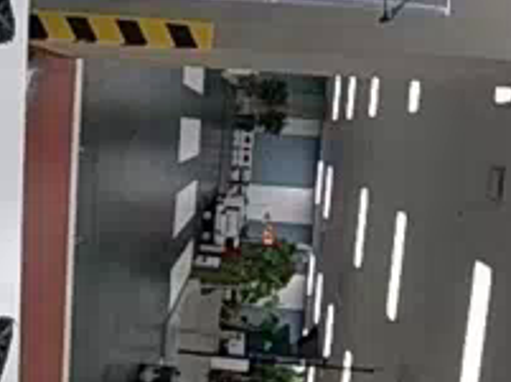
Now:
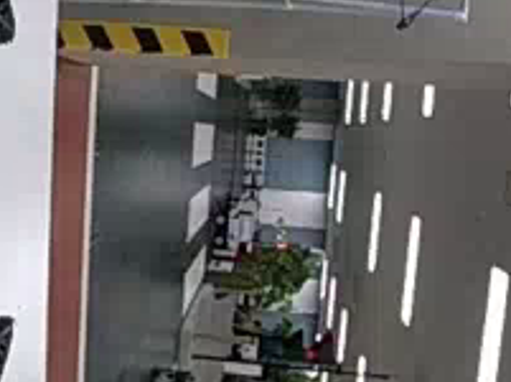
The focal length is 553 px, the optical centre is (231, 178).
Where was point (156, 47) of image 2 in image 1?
[140, 39]
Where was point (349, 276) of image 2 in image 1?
[335, 271]
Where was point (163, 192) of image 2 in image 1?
[150, 187]
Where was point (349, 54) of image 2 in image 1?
[333, 48]
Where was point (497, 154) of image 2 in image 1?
[481, 149]
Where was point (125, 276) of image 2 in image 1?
[110, 270]
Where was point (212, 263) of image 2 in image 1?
[199, 259]
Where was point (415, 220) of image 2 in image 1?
[401, 216]
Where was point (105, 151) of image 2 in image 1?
[90, 146]
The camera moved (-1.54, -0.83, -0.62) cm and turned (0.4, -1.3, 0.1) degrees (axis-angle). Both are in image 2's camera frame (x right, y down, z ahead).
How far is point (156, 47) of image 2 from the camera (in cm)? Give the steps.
In image 1: (140, 39)
Lens distortion: small
With the camera's turn undone = (140, 39) rotated by (-0.4, 1.3, -0.1) degrees = (153, 44)
Parallax in x = 153 − 156 = -3 px, too small to triangulate
Depth ≈ 206.3 cm
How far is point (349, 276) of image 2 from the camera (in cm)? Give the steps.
In image 1: (335, 271)
Lens distortion: small
With the camera's turn undone = (335, 271) rotated by (-0.4, 1.3, -0.1) degrees = (348, 275)
Parallax in x = 348 − 349 = -1 px, too small to triangulate
Depth ≈ 962.2 cm
